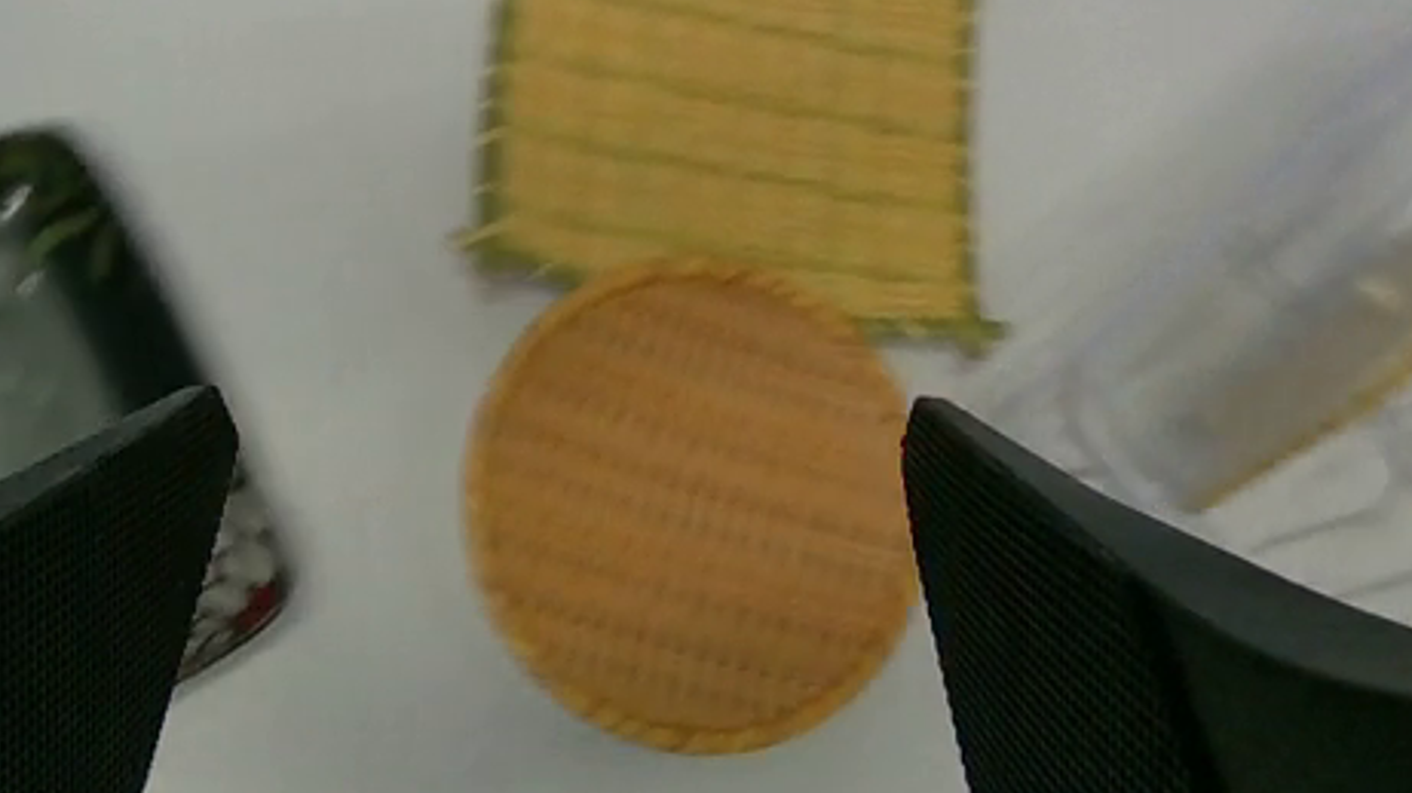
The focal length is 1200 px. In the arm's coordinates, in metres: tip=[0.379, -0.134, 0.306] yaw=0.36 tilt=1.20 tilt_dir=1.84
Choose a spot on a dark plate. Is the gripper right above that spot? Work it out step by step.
Dark plate: pixel (56, 326)
Going straight down, the gripper lands at: (400, 568)
Gap right in the image: about -0.122 m
Gap up in the image: about 0.075 m
Image right, in the arm's axes = (cos(yaw), sin(yaw)) = (cos(0.36), sin(0.36)) = (0.936, 0.352)
Image up, in the arm's axes = (-sin(yaw), cos(yaw)) = (-0.352, 0.936)
Move = gap right * image right + gap up * image up = -0.122 * (0.936, 0.352) + 0.075 * (-0.352, 0.936) = (-0.141, 0.027) m
New position = tip + move = (0.379, -0.134) + (-0.141, 0.027) = (0.238, -0.107) m
Distance to move = sqrt((-0.141)^2 + 0.027^2) = 0.144 m
Lined up (within 0.02 m)? 0.144 >= 0.02, so no
